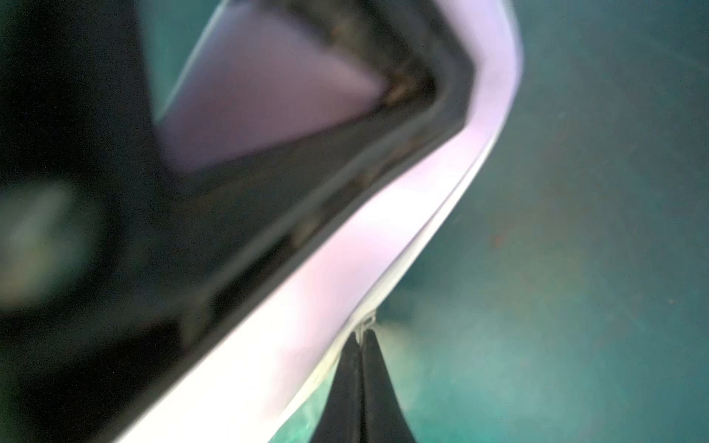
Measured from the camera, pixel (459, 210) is ten centimetres away.
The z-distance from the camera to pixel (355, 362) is eight centimetres.
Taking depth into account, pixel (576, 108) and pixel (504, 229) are five centimetres apart.
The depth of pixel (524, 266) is eleven centimetres.
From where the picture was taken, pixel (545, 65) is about nine centimetres away.
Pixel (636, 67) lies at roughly nine centimetres from the camera.
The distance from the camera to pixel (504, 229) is eleven centimetres.
